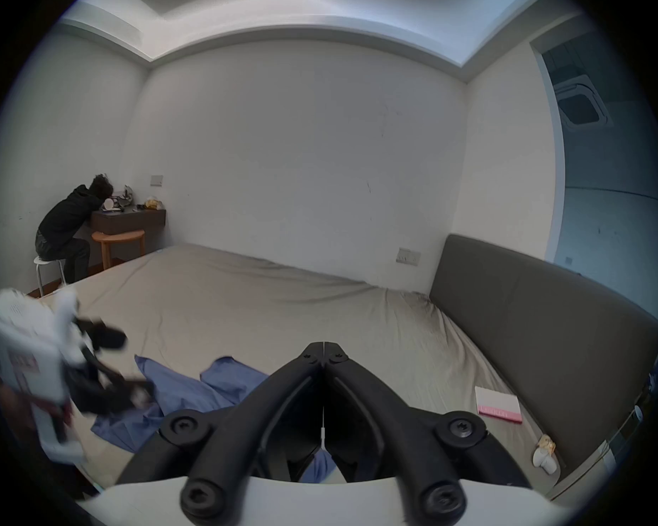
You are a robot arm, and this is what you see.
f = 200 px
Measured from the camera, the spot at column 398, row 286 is 57 in away.
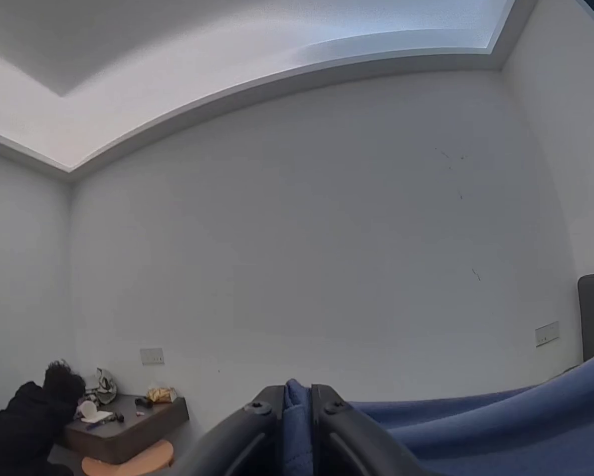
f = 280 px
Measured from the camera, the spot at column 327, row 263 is 53 in away.
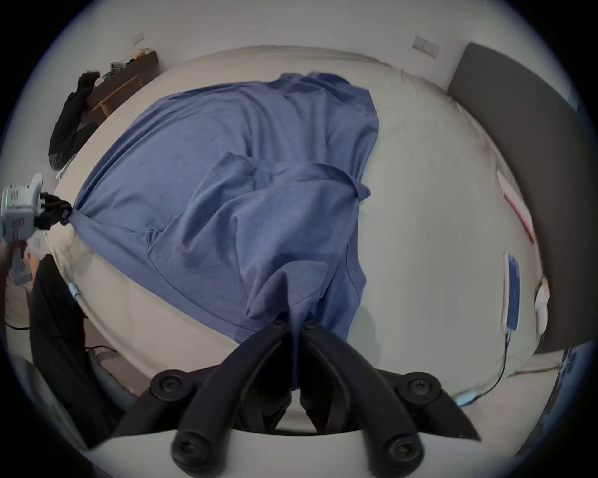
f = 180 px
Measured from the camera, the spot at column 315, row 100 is 10 in away.
